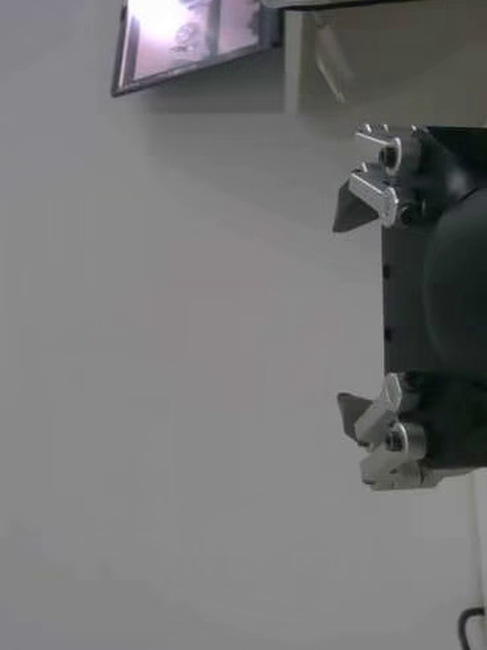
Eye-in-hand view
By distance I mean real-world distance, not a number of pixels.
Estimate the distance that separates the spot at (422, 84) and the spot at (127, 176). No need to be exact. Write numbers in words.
Nineteen inches
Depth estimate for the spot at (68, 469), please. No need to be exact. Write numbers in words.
Twenty-two inches
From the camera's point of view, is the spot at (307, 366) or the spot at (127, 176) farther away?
The spot at (127, 176)
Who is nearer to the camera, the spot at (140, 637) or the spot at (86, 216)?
The spot at (140, 637)
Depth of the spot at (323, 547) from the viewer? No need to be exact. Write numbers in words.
Twenty inches
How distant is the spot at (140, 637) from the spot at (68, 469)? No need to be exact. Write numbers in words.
Eight inches
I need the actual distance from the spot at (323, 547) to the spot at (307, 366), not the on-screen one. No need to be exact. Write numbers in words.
Nine inches
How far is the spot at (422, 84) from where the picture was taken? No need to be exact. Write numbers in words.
Twenty-six inches
